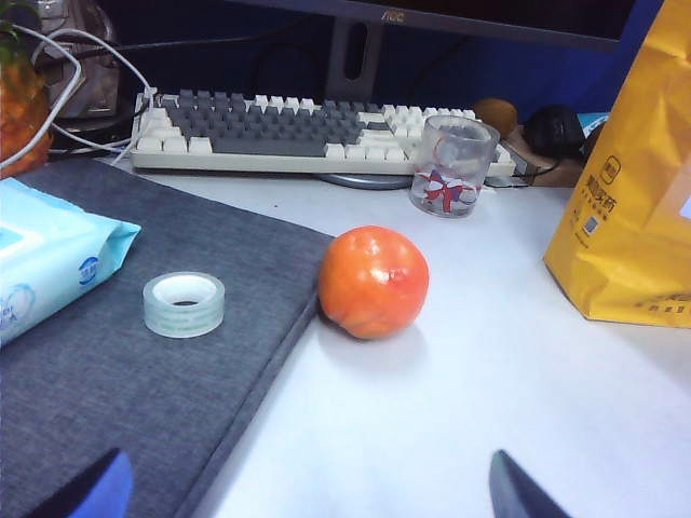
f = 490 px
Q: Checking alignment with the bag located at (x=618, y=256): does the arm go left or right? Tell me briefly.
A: Right!
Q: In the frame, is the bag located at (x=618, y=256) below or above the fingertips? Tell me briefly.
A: In the frame, the bag located at (x=618, y=256) is above the fingertips.
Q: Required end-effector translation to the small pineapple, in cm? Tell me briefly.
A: The move is 26.1cm to the left, 1.0cm up and 34.6cm forward.
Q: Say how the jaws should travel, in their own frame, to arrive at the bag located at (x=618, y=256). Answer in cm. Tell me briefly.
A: Move 21.4cm to the right, 10.6cm down and 27.8cm forward.
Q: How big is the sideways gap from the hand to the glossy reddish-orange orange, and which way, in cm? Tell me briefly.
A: 2.0cm to the right, more or less.
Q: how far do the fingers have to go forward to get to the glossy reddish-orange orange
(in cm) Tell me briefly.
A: Looks like 19.7cm.
